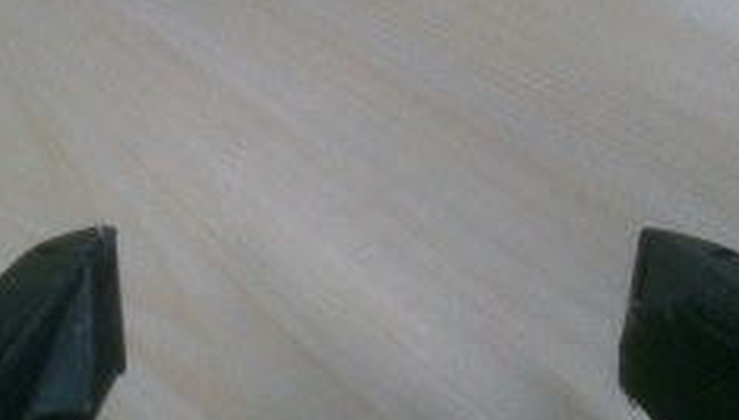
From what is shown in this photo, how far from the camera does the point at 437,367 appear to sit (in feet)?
0.436

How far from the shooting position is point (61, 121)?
165mm

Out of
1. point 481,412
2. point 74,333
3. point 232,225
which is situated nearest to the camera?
point 74,333

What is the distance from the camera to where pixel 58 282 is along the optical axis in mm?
76

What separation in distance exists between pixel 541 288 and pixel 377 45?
0.238ft

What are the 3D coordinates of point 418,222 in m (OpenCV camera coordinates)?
(0.010, 0.003, 0.148)

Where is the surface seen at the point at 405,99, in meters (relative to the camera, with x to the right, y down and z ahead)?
(0.008, -0.026, 0.163)

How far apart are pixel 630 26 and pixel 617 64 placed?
0.49 inches

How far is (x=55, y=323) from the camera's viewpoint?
0.239ft

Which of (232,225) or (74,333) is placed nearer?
(74,333)

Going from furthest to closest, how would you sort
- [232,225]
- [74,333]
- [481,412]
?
[232,225], [481,412], [74,333]

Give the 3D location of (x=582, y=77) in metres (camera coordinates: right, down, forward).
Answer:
(0.049, -0.031, 0.164)

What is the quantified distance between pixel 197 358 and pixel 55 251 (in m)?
0.057

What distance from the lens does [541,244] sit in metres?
0.144

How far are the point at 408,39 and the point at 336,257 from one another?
0.062 meters

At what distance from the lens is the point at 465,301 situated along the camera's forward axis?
13.9cm

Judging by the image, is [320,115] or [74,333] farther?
[320,115]

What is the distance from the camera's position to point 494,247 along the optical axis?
0.144 metres

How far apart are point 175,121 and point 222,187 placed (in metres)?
0.023

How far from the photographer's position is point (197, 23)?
0.178 metres

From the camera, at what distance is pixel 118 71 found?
0.172m

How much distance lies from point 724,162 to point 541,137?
38 mm

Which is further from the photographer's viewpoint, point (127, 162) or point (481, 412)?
point (127, 162)
